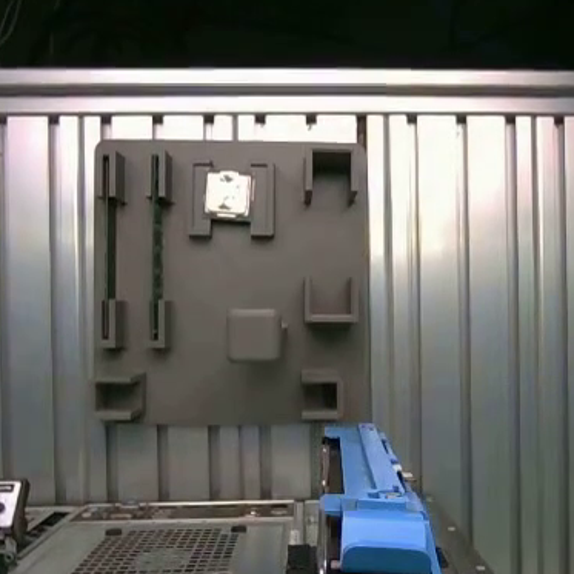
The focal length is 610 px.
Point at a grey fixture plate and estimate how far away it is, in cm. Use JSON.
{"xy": [230, 280], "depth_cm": 46.3}
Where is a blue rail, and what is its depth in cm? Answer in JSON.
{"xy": [368, 527], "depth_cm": 12.8}
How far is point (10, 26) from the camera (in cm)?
126.8
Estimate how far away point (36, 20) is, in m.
1.269
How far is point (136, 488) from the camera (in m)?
0.468
